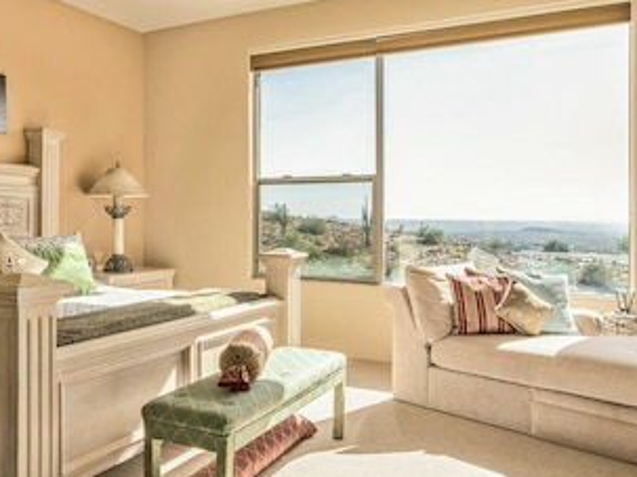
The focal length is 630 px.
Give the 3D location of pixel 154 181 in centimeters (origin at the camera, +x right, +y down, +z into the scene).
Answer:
(-150, -52, 560)

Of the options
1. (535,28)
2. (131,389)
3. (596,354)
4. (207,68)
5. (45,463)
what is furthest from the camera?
(207,68)

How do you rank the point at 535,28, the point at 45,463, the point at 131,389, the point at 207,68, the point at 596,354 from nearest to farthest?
1. the point at 45,463
2. the point at 131,389
3. the point at 596,354
4. the point at 535,28
5. the point at 207,68

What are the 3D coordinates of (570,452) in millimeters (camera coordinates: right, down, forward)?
(1184, 1011, 3132)

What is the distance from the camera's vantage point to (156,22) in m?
5.32

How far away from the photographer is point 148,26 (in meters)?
5.43

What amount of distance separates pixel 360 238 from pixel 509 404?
1.91 metres

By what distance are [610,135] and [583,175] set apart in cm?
30

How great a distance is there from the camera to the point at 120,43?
5.37 meters

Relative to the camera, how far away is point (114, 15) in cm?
513

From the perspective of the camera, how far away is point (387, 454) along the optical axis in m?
3.03

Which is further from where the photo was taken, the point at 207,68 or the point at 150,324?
the point at 207,68

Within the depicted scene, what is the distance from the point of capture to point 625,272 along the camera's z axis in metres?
4.20

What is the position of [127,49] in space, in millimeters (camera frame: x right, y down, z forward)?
(-1710, -1685, 5437)

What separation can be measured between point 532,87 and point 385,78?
42.0 inches

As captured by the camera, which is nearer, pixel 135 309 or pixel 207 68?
pixel 135 309

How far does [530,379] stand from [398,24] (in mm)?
2713

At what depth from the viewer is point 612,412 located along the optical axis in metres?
3.05

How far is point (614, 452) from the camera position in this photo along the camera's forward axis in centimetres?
305

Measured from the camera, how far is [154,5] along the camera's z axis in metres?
4.88

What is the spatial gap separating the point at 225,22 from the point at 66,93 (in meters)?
1.47

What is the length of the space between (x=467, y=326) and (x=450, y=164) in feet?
4.70
